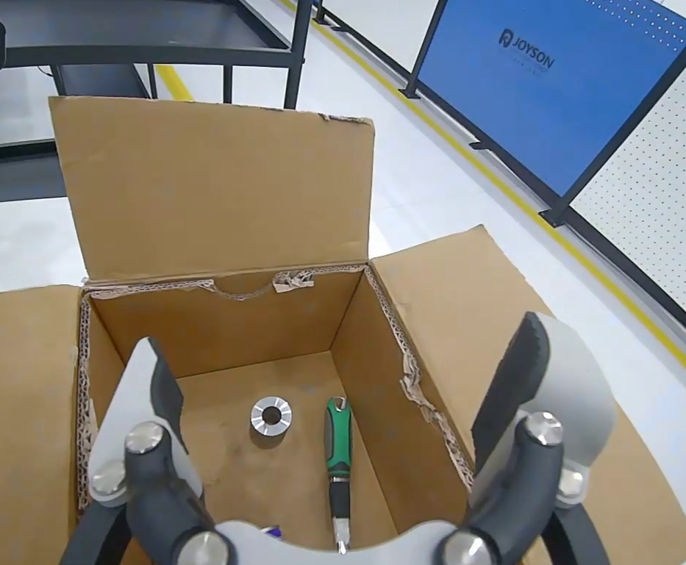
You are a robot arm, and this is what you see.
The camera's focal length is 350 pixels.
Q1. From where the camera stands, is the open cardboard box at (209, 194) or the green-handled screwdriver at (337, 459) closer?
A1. The open cardboard box.

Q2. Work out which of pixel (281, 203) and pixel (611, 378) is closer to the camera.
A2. Pixel (281, 203).

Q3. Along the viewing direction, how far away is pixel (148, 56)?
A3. Approx. 55.6 centimetres.

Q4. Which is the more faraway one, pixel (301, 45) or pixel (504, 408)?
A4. Pixel (301, 45).

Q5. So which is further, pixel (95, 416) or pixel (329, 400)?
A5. Pixel (329, 400).

